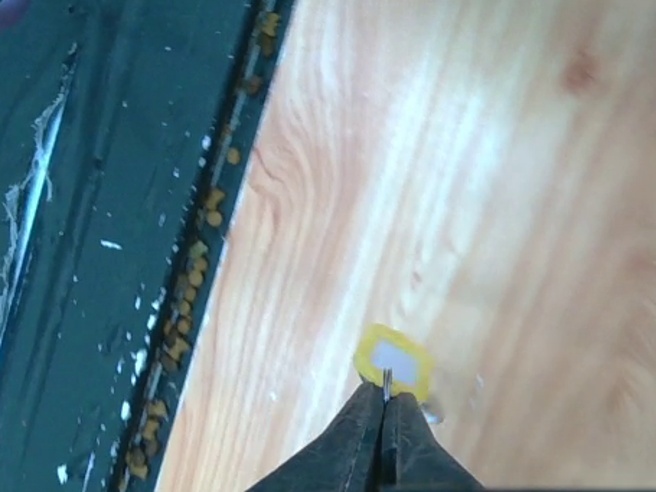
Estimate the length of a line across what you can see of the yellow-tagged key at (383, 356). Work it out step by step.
Physical size ≈ 3.2 cm
Edges: (357, 346), (430, 375)
Apparent size = √((430 − 357)² + (375 − 346)²) = 79 px
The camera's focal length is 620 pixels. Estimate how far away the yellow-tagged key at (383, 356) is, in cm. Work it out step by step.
Distance from the camera = focal length × physical size ÷ apparent size = 620 × 3.2 ÷ 79 = 25.1 cm
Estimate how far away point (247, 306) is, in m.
0.259
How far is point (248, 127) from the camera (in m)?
0.254
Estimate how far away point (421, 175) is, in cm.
24.7
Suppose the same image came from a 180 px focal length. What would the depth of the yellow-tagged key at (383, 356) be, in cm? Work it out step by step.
Distance from the camera = focal length × physical size ÷ apparent size = 180 × 3.2 ÷ 79 = 7.3 cm
